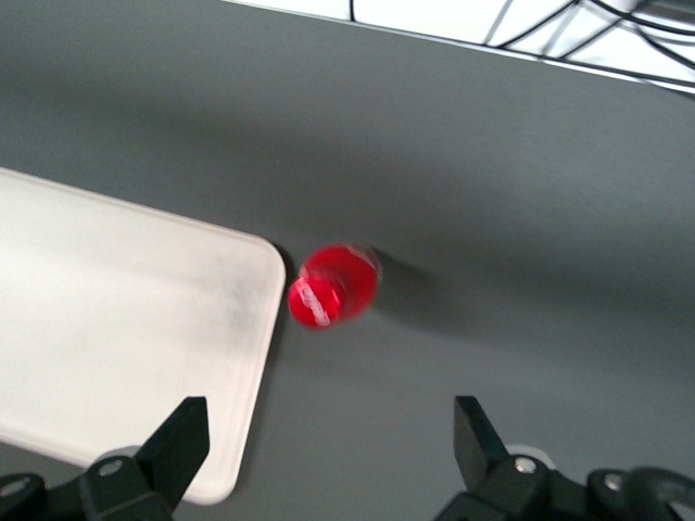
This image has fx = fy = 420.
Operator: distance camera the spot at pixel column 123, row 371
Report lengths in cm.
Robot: 39.9cm
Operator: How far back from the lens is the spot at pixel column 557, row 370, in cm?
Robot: 36.6cm
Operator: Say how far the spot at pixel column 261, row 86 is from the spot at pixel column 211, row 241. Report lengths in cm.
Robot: 14.7cm
